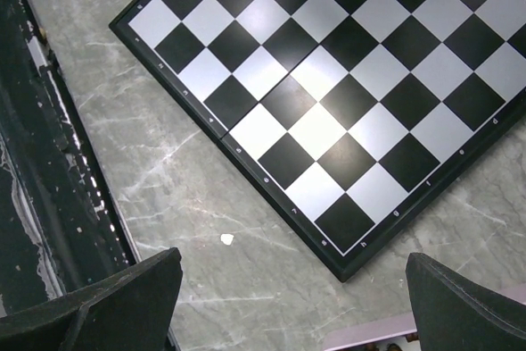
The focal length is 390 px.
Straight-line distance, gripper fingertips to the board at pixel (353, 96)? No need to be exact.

0.18 m

